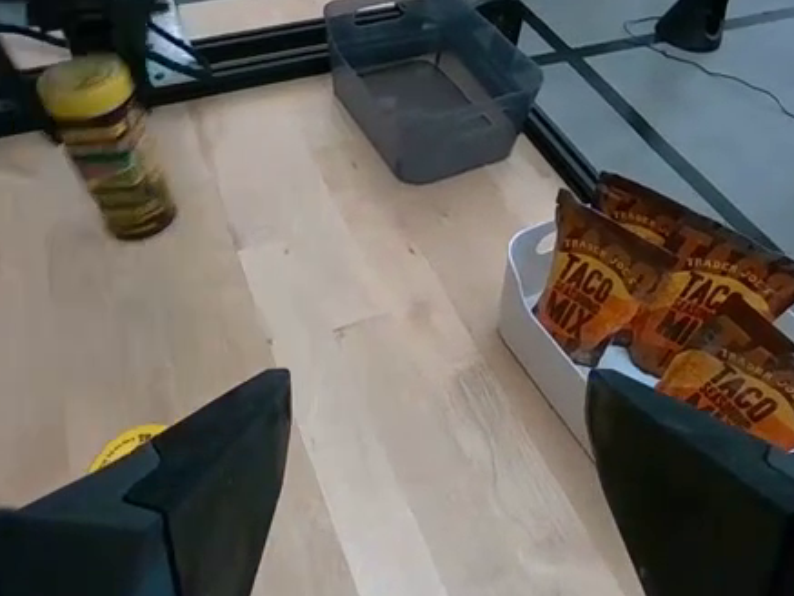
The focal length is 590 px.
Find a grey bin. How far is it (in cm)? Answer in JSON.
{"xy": [436, 84], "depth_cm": 62.3}
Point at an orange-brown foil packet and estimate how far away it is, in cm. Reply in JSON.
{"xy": [727, 266], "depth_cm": 34.3}
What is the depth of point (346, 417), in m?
0.391
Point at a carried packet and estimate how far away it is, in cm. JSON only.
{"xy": [744, 375], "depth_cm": 31.6}
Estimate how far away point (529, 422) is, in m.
0.395
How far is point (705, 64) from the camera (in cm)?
225.6
